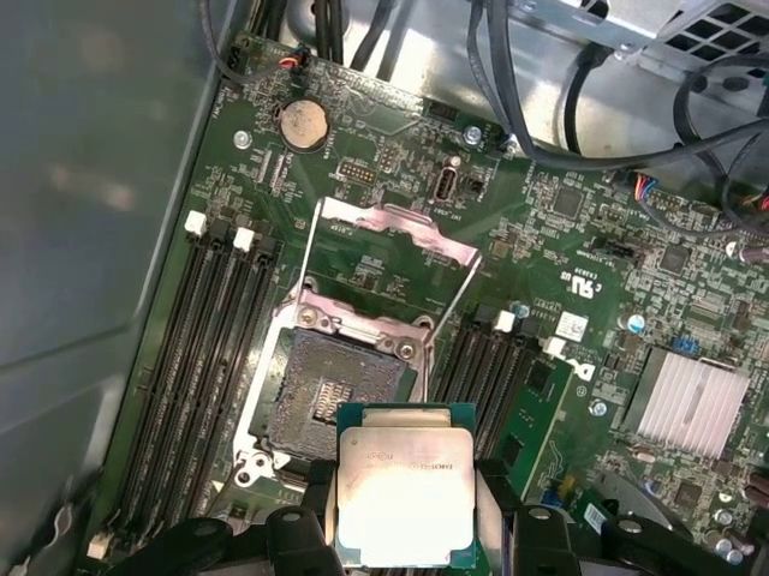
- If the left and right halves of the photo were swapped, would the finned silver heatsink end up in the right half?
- No.
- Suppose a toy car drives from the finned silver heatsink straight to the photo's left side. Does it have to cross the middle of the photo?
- Yes.
